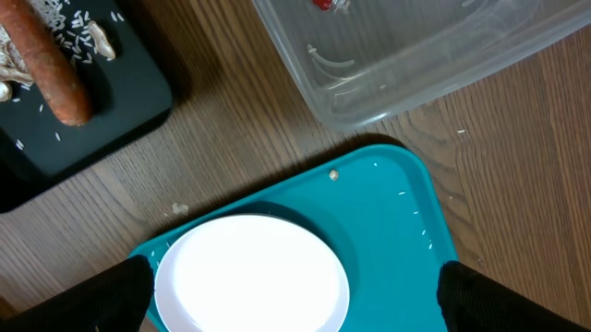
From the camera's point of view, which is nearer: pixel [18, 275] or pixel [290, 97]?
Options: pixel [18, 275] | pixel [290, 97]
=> pixel [290, 97]
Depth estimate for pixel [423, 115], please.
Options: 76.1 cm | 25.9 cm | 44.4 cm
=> 25.9 cm
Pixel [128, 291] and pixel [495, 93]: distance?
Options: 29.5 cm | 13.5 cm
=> 29.5 cm
